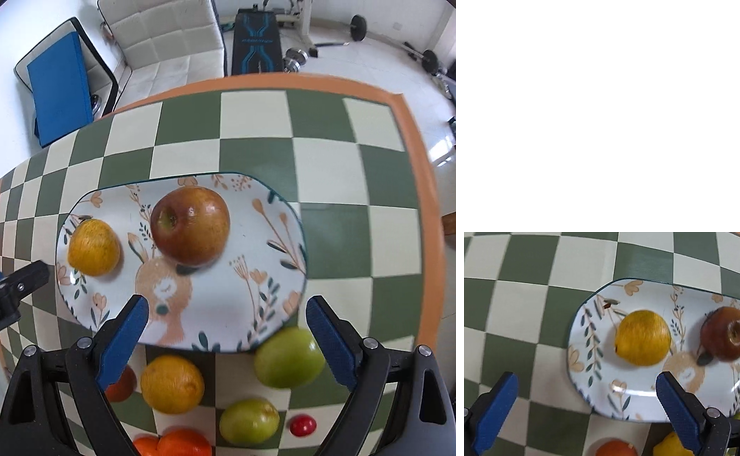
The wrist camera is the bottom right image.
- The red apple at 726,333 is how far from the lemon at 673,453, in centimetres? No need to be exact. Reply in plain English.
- The 3D distance between the lemon at 673,453 and the red apple at 726,333 comes to 15 centimeters.
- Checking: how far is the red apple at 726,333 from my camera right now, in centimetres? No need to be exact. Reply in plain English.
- The camera sees the red apple at 726,333 at a depth of 18 centimeters.
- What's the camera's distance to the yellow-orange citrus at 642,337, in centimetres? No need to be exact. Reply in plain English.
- From where the picture was taken, the yellow-orange citrus at 642,337 is about 18 centimeters away.
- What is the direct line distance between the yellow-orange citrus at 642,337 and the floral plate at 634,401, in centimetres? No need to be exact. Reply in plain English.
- The segment joining the yellow-orange citrus at 642,337 and the floral plate at 634,401 has a length of 9 centimeters.
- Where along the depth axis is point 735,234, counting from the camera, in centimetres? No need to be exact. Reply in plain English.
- The distance from the camera to point 735,234 is 24 centimeters.
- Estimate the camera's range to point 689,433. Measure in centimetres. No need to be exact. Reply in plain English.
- The range from the camera to point 689,433 is 8 centimeters.
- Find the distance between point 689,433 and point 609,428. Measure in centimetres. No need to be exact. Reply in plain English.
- The straight-line distance between point 689,433 and point 609,428 is 18 centimeters.
